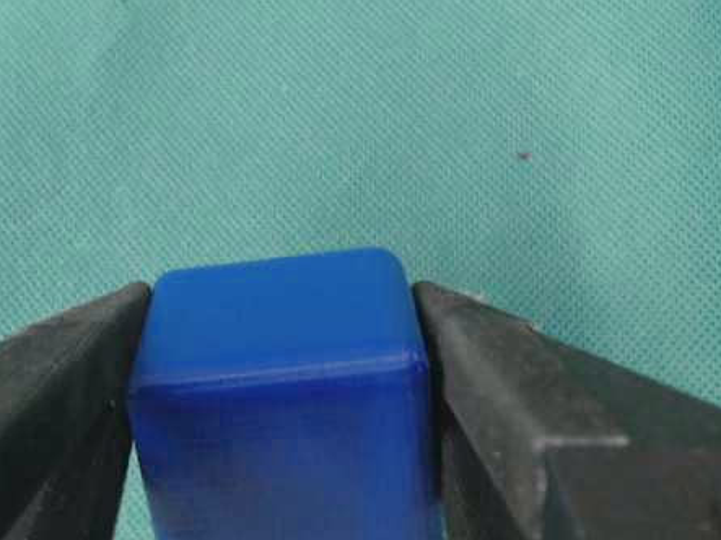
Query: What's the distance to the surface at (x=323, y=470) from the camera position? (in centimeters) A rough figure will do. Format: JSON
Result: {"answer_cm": 13}
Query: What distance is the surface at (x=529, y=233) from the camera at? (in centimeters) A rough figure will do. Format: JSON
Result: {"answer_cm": 20}
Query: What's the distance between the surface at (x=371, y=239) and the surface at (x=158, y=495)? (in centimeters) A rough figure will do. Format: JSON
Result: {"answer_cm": 8}
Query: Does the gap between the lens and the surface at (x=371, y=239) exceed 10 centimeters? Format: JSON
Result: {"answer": true}
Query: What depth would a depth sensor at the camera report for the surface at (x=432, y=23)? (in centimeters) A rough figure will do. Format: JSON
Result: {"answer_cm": 22}
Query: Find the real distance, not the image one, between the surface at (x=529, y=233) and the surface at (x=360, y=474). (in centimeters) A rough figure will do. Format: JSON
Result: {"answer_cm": 8}
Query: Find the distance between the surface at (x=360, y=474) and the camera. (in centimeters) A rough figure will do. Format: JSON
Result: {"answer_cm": 14}
